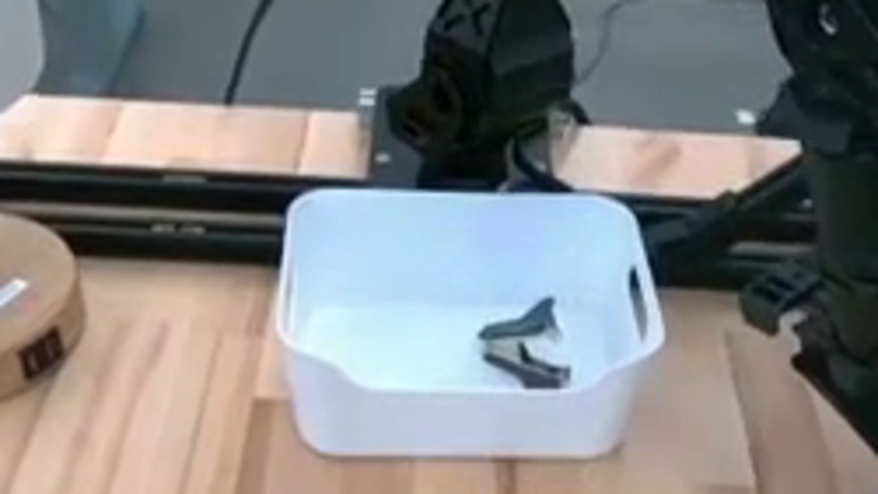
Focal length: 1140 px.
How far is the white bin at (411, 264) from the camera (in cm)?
66.8
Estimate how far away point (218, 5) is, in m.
2.76
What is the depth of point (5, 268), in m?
0.66
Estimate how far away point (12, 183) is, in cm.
74.6
